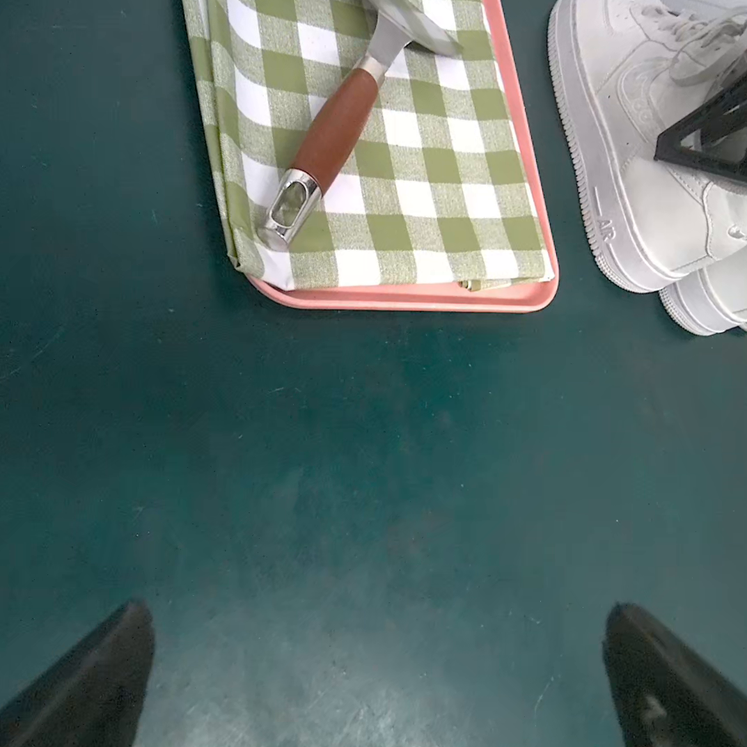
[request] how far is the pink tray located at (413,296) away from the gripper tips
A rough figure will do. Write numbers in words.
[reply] twenty centimetres
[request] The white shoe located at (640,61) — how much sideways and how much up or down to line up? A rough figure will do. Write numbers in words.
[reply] right: eighteen centimetres, up: twelve centimetres
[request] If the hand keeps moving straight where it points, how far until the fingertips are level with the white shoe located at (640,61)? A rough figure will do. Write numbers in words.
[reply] thirty-three centimetres
